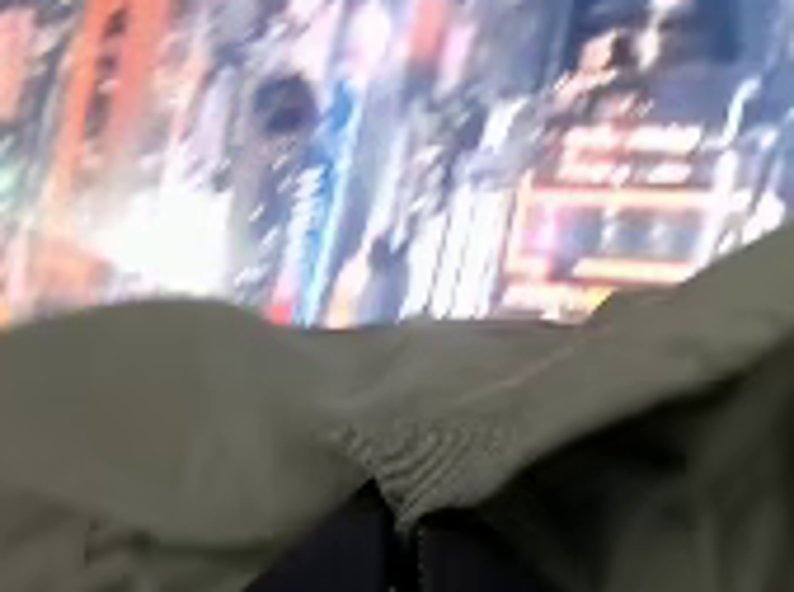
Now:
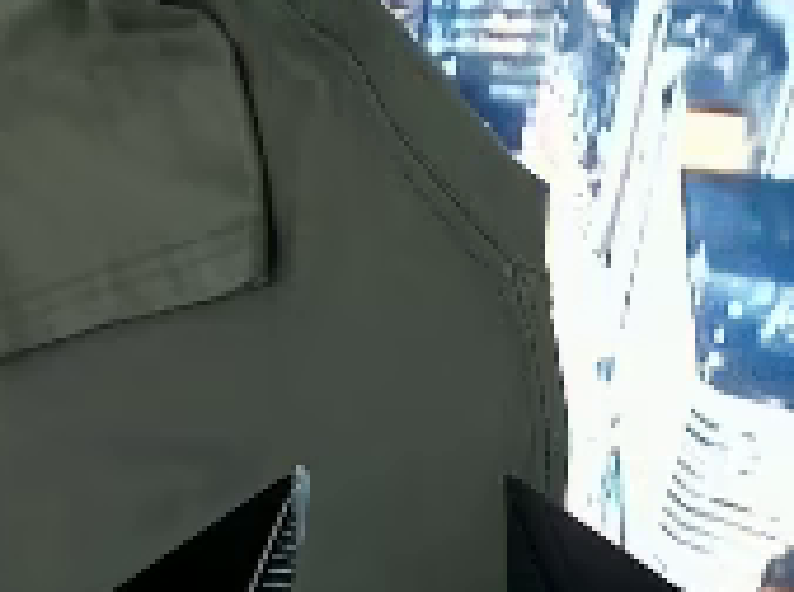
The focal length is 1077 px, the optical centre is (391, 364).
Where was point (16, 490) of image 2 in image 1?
out of view
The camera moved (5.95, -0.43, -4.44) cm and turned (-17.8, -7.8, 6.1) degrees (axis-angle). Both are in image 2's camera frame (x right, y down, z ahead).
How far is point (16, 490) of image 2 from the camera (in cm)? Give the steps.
In image 1: out of view, so can't triangulate
Depth by eye ≈ 41.9 cm
